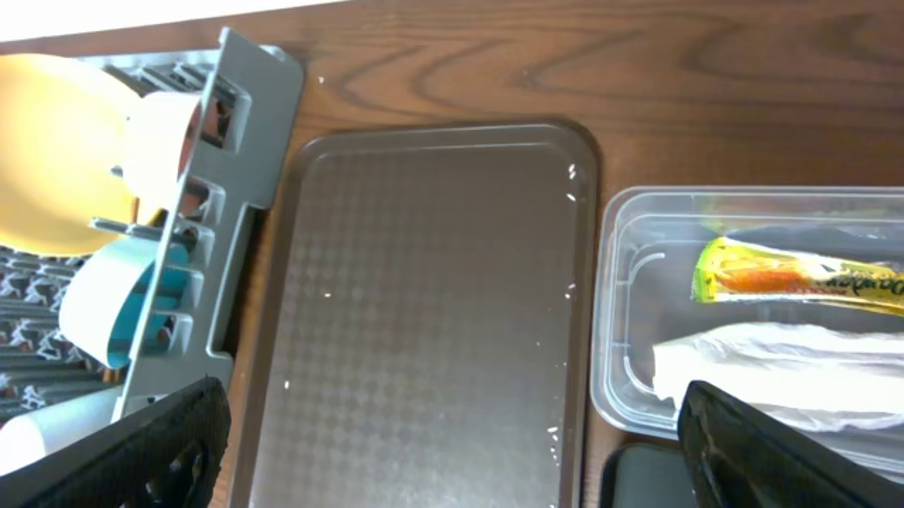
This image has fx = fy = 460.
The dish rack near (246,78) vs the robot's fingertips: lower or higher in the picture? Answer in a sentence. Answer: The dish rack near (246,78) is higher in the picture.
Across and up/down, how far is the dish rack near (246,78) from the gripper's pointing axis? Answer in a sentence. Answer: Aligning the claw with the dish rack near (246,78) in the end effector's frame takes 19.0 centimetres to the left and 4.2 centimetres up.
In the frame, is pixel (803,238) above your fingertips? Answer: Yes.
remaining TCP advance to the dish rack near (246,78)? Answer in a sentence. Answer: In the pointing direction, the distance still to close between the jaws and the dish rack near (246,78) is 37.9 centimetres.
